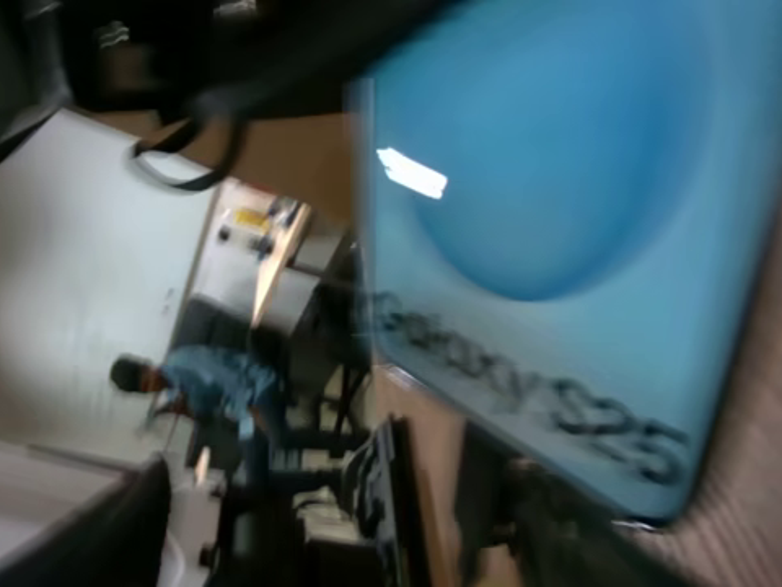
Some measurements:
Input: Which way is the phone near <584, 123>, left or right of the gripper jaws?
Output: right
